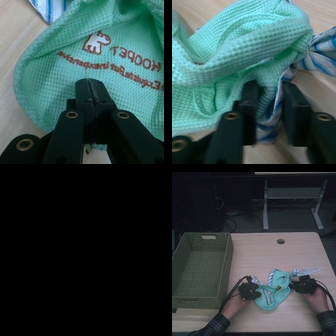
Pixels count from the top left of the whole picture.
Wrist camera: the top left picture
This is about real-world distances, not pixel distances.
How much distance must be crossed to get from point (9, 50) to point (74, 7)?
6.3 centimetres

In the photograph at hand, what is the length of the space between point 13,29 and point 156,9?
111mm

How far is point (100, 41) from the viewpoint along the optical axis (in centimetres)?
10.4

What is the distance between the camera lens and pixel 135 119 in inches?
2.66

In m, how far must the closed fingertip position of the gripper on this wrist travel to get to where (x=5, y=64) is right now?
0.068

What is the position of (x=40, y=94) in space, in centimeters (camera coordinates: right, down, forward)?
(-2.6, 0.8, 9.2)

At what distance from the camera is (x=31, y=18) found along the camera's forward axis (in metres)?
0.128

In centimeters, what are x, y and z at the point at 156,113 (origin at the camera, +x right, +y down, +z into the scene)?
(4.8, 2.0, 9.9)

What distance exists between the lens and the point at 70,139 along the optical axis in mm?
56

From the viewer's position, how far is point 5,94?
0.108m

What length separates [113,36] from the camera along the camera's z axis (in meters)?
0.107

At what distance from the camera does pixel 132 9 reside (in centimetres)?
11.0

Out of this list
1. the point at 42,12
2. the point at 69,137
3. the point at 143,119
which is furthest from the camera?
the point at 42,12

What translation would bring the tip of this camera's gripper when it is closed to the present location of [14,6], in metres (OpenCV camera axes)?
(-0.064, -0.075, 0.015)

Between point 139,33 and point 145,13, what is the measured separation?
17 mm

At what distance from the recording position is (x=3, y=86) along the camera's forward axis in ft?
0.360

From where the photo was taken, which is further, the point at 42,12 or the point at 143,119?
the point at 42,12

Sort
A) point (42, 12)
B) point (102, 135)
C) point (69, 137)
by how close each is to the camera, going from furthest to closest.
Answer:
point (42, 12) → point (102, 135) → point (69, 137)

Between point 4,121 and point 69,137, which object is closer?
point 69,137

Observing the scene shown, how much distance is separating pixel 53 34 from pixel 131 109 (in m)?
0.069

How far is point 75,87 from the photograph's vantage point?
89 mm

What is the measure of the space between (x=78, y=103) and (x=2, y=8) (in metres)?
0.115

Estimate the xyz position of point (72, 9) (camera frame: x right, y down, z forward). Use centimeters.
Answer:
(-0.6, -4.5, 9.2)

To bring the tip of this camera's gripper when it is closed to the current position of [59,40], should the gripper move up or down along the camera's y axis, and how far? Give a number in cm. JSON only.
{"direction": "up", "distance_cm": 3.4}

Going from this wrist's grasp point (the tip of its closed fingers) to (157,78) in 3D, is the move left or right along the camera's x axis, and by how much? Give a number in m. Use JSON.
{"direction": "right", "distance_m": 0.047}

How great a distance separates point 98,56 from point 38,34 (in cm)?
5.8

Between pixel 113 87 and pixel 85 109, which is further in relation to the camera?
pixel 113 87
